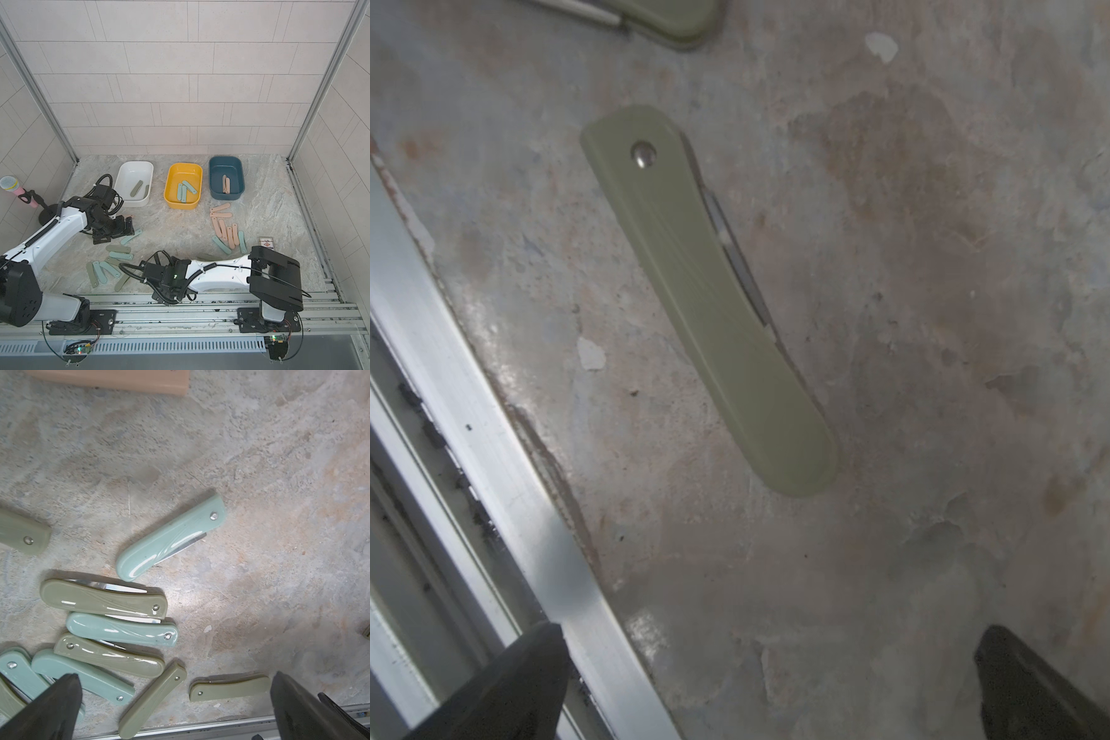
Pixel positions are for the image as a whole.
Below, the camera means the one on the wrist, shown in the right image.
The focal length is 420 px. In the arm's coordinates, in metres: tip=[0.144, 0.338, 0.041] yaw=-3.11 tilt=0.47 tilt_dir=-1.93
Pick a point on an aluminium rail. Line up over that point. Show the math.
Aluminium rail: pixel (370, 216)
Where the gripper would land: (749, 576)
Error right in the picture ≈ -0.095 m
Error up in the picture ≈ 0.092 m
Picture right, in the arm's axes = (cos(yaw), sin(yaw)) = (cos(-3.11), sin(-3.11)) = (-1.000, -0.032)
Picture up, in the arm's axes = (-sin(yaw), cos(yaw)) = (0.032, -1.000)
Move = error right · picture right + error up · picture up = -0.095 · (-1.000, -0.032) + 0.092 · (0.032, -1.000) = (0.098, -0.089) m
Target = tip + move = (0.144, 0.338) + (0.098, -0.089) = (0.242, 0.249) m
Distance to move = √(0.098² + (-0.089)²) = 0.132 m
Already lined up (within 0.02 m)? 0.132 ≥ 0.02, so no
